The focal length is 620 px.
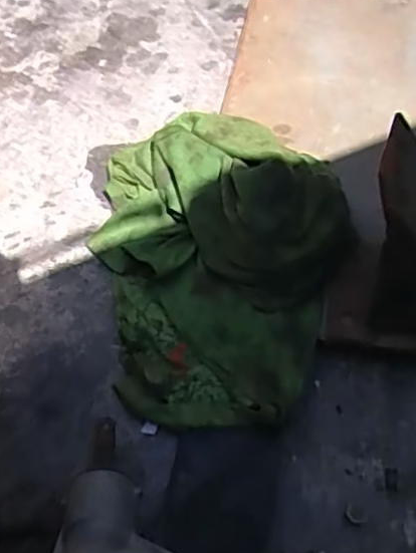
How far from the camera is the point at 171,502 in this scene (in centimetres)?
47.1

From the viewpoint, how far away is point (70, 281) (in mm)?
593

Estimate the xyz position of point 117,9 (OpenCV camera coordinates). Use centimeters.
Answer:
(-12.1, -35.0, 83.2)

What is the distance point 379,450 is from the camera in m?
0.518

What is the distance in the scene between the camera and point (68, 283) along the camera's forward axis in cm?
59.1

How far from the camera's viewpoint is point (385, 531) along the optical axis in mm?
484

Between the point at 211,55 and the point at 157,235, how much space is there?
0.307m

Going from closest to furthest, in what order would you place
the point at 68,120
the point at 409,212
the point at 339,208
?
1. the point at 409,212
2. the point at 339,208
3. the point at 68,120

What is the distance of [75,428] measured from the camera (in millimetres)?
513

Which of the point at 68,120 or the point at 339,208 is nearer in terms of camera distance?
the point at 339,208

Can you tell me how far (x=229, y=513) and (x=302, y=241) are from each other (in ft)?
0.765

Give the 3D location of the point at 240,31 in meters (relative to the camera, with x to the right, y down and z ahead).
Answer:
(0.040, -0.311, 0.815)

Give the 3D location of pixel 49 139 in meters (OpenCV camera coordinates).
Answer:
(-0.178, -0.153, 0.693)

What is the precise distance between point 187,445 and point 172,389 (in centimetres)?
5.0

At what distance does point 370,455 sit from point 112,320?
0.831 ft

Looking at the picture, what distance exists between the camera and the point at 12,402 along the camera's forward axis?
1.706 ft

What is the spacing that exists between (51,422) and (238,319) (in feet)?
0.607

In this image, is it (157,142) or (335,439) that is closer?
(335,439)

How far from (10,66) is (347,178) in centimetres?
43.0

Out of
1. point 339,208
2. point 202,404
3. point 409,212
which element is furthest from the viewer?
point 339,208

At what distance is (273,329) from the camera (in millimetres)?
546

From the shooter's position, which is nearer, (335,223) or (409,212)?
(409,212)

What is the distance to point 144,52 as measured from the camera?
0.786 m
